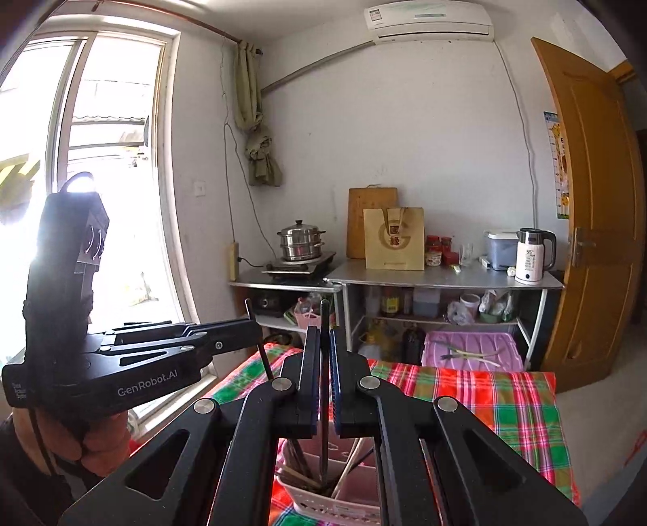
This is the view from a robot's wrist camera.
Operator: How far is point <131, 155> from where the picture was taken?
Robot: I'd estimate 218.5 cm.
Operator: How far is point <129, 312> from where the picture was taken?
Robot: I'd estimate 282.3 cm.
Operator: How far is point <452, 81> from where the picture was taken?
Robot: I'd estimate 103.0 cm.
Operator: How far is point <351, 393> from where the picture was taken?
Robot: I'd estimate 7.6 cm.
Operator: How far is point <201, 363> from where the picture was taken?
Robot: I'd estimate 10.7 cm.
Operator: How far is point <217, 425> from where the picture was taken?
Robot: I'd estimate 6.2 cm.
